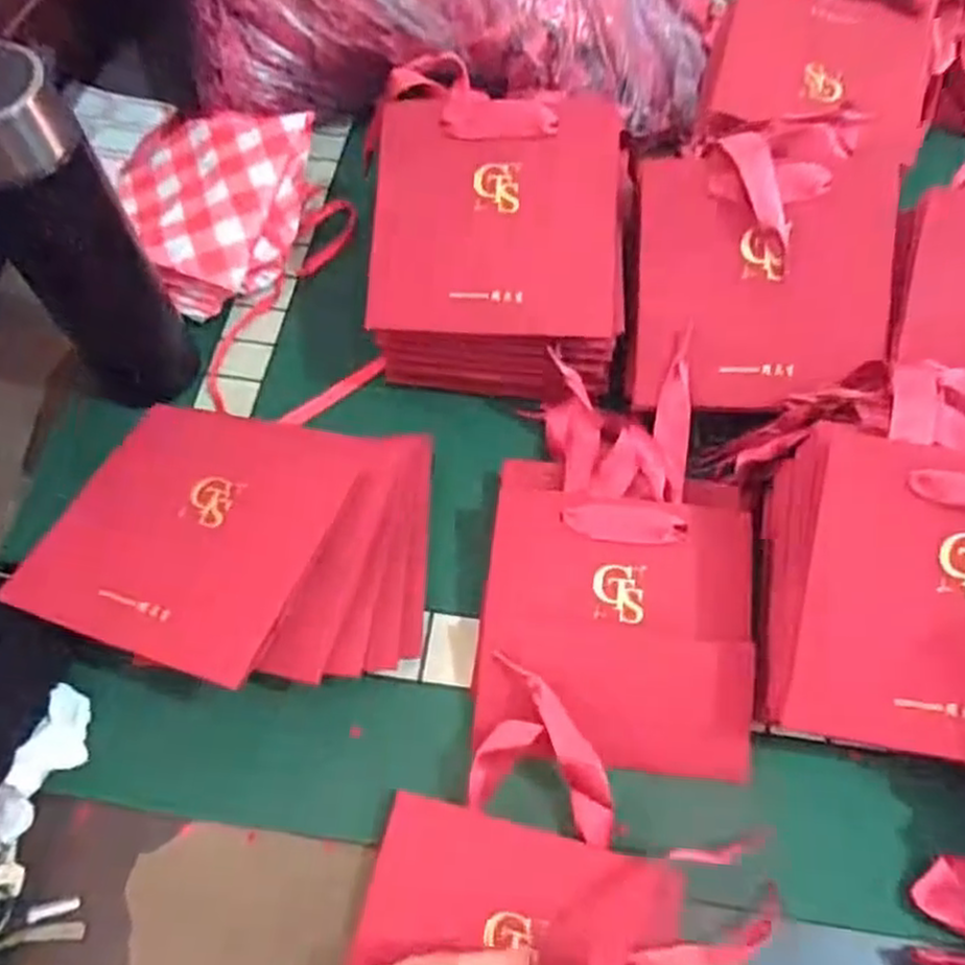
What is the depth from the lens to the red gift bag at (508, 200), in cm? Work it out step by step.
Edge pixels: (426, 62), (426, 332)
Physical size across the line of sight ≈ 15.8 cm
Size in pixels = 332 - 62 = 270 px
Focal length ≈ 770 px
Depth = focal length * physical size / size in pixels = 770 * 15.8 / 270 = 45.1 cm
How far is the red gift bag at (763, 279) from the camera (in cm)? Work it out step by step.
Edge pixels: (636, 277), (891, 277)
Physical size across the line of sight ≈ 14.6 cm
Size in pixels = 891 - 636 = 255 px
Depth = focal length * physical size / size in pixels = 770 * 14.6 / 255 = 44.1 cm
